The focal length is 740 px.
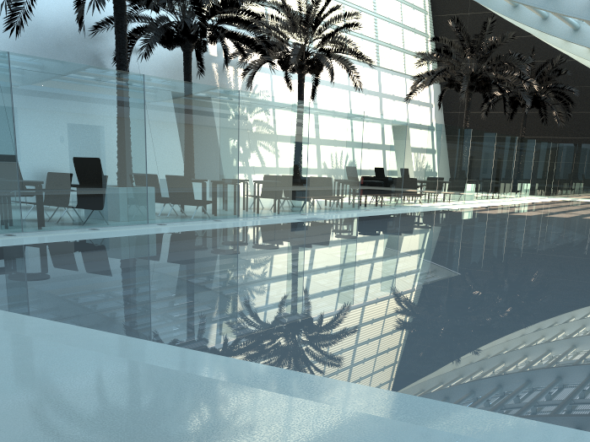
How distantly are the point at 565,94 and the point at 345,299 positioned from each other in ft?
119

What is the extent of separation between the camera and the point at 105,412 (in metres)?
3.63

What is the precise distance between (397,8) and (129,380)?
38.2m

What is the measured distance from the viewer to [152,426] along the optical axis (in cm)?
344

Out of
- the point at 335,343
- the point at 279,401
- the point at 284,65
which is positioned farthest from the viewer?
the point at 284,65

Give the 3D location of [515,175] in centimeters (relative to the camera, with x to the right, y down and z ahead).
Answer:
(973, -195, 3373)

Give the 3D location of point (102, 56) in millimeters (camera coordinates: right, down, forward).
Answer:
(-5413, -4485, 22506)

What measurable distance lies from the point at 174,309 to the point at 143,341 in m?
1.25

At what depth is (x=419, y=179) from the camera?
82.2 feet

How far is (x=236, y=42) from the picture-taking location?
2311cm

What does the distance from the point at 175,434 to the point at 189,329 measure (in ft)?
8.09

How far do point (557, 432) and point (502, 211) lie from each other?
22.0 meters

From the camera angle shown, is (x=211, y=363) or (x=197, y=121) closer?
(x=211, y=363)

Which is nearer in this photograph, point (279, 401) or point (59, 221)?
point (279, 401)

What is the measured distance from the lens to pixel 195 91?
1551cm

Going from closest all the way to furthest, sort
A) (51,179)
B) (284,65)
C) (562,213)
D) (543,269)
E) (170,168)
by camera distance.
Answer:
(543,269)
(51,179)
(170,168)
(562,213)
(284,65)

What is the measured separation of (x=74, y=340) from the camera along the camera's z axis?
17.1ft

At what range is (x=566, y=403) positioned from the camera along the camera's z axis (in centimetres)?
416

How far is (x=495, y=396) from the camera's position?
168 inches

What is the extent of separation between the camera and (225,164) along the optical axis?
53.9ft

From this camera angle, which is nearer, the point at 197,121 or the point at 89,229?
the point at 89,229

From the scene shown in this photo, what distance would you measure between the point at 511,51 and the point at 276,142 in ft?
89.9

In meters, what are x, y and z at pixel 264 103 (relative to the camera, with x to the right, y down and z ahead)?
(-0.67, -2.53, 17.49)
